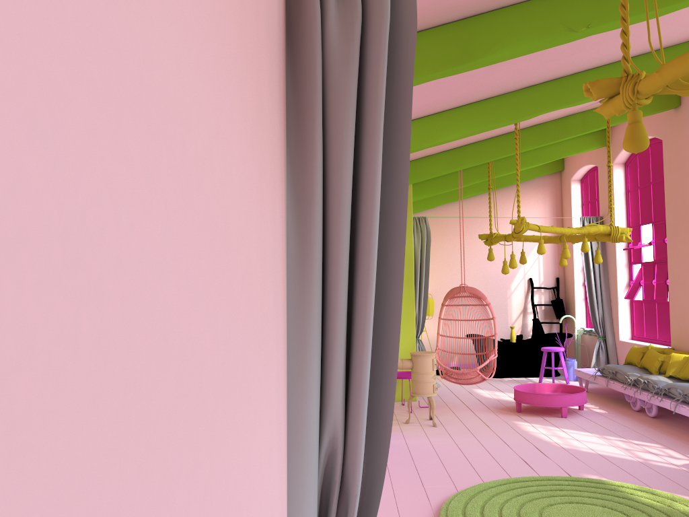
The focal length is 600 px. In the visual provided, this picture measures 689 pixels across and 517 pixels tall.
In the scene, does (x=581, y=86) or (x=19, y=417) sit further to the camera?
(x=581, y=86)

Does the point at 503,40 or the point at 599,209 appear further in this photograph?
the point at 599,209

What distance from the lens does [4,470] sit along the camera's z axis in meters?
0.29

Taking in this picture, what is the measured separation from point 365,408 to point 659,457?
16.1 feet

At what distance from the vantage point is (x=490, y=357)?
25.0 feet

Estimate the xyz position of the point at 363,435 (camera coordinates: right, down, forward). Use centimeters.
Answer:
(5, 48, 167)

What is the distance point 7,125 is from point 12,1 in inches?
2.6

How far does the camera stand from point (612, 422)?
6867 millimetres

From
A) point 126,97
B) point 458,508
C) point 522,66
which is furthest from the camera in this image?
point 522,66

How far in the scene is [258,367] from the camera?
112 centimetres

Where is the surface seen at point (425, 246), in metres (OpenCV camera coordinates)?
(1.33, -0.31, 9.82)

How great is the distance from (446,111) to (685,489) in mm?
3697

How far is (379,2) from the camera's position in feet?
5.74

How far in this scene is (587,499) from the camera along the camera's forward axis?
4249mm

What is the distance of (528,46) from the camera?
3.55 metres

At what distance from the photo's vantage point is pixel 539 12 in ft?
11.6

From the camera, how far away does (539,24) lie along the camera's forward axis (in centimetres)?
352

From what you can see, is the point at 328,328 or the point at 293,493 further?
the point at 328,328

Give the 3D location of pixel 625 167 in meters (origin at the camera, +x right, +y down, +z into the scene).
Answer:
(4.50, -1.57, 9.55)

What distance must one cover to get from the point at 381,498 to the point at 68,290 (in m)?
4.54

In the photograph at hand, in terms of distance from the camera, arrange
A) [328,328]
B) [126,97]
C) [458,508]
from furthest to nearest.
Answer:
[458,508] > [328,328] > [126,97]

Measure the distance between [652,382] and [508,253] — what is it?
199 inches

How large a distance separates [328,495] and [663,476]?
168 inches
